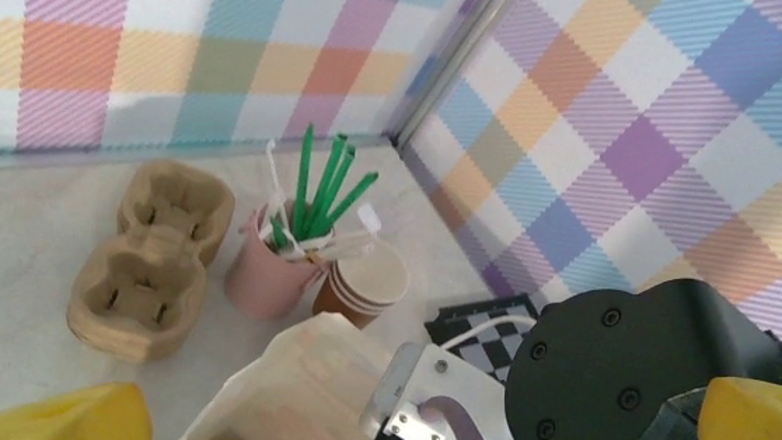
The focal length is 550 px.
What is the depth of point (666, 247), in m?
0.746
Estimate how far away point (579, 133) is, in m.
0.819
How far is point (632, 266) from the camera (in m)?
0.782
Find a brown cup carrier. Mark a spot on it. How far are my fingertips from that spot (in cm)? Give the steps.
Where the fingertips would meet: pixel (422, 410), depth ~ 9.3 cm
Brown cup carrier: pixel (138, 292), depth ~ 53.6 cm
Ahead = object depth - fingertip depth = 53.6 - 9.3 = 44.3 cm
Right of the fingertips ~ -27.5 cm
Down from the fingertips ~ 5.3 cm
Straight-line distance = sqrt(ahead**2 + right**2 + down**2) = sqrt(44.3**2 + (-27.5)**2 + 5.3**2) = 52.4 cm
